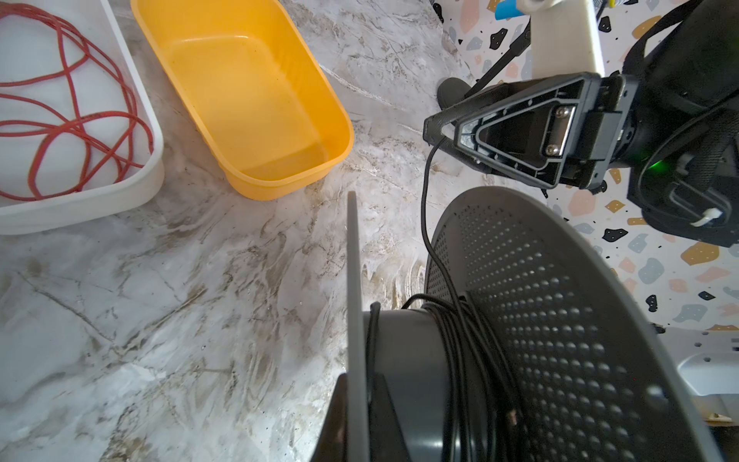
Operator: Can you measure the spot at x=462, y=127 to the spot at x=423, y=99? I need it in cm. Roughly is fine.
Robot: Approx. 39 centimetres.
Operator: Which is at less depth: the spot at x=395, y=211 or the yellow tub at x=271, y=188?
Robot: The yellow tub at x=271, y=188.
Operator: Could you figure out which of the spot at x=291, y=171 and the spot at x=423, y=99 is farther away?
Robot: The spot at x=423, y=99.
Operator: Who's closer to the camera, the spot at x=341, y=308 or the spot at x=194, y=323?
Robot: The spot at x=194, y=323.
